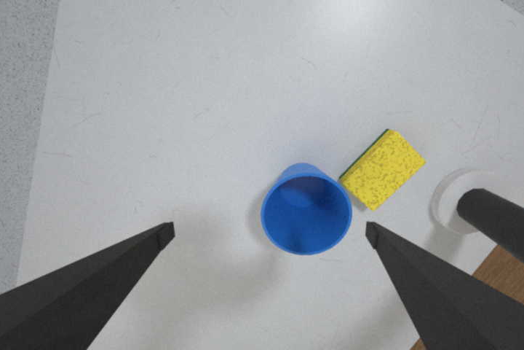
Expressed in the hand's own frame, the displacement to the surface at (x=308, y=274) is 1in right, 7in down and 7in forward.
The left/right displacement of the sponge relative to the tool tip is 5in right.
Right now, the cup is 7in from the gripper tips.
